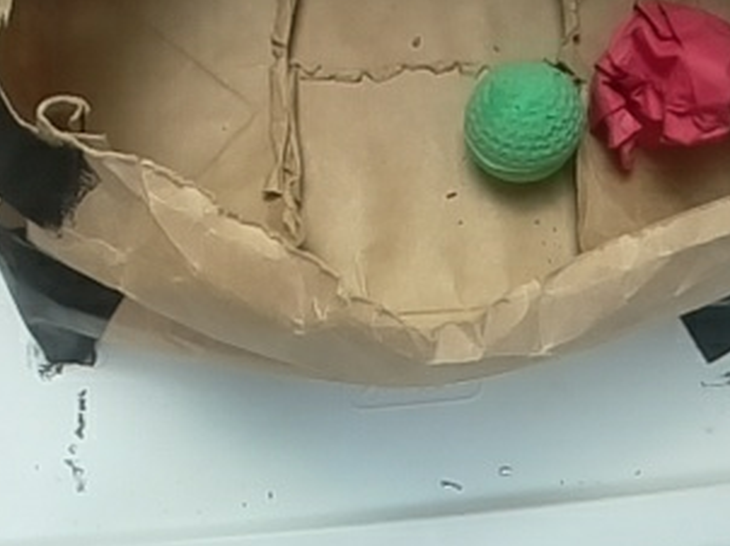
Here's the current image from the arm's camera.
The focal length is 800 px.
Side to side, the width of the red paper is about 1.8 in.
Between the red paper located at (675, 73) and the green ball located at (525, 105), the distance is 1.9 in.
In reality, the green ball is 1.5 in wide.
